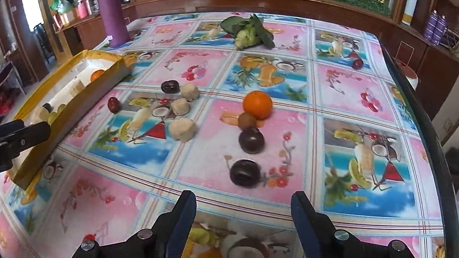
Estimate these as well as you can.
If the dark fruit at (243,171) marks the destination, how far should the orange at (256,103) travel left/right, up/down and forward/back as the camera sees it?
1.5 cm left, 6.9 cm down and 5.0 cm back
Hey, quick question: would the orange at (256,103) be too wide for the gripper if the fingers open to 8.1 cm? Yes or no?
no
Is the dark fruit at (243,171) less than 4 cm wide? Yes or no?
yes
